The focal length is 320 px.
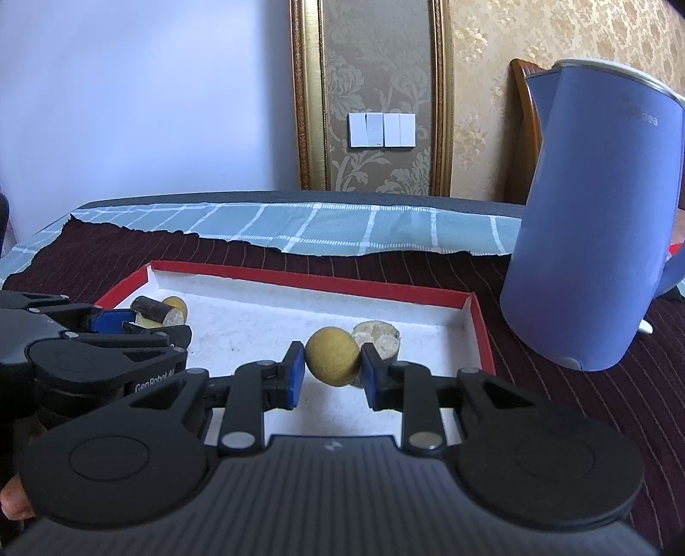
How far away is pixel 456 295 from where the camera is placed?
240 millimetres

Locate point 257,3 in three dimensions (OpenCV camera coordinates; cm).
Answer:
(-20.7, -73.2, 61.6)

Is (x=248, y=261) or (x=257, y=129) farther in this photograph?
(x=257, y=129)

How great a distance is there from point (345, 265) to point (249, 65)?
0.714m

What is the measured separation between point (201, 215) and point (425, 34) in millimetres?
702

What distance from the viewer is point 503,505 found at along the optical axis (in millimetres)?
36

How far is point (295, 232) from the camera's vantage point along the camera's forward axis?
0.437 metres

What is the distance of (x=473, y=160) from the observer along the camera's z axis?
0.854 metres

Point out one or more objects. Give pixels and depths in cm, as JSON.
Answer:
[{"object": "teal checked cloth", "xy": [326, 229], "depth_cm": 43.8}, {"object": "round yellow fruit", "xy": [332, 356], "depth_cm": 13.3}]

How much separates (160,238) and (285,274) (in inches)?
10.96

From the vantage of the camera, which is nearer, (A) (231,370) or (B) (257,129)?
(A) (231,370)

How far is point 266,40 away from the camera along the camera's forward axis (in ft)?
2.229

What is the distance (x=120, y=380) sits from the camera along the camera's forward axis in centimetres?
9.5

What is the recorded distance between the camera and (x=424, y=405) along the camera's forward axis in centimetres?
7.1

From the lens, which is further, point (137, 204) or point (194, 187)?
point (194, 187)

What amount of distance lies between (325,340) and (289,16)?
0.803 metres

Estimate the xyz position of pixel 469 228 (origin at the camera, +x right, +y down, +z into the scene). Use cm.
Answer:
(19.1, -6.2, 41.9)

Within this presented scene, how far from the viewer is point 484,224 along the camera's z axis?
42.3cm
